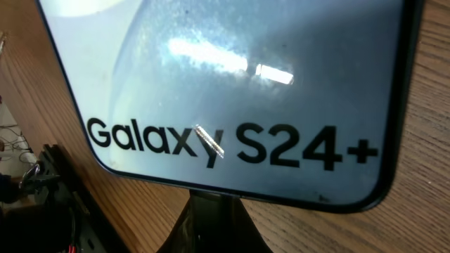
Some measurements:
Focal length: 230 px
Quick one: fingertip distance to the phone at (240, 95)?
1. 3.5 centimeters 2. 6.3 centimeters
2
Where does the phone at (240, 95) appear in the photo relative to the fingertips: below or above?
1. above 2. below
1
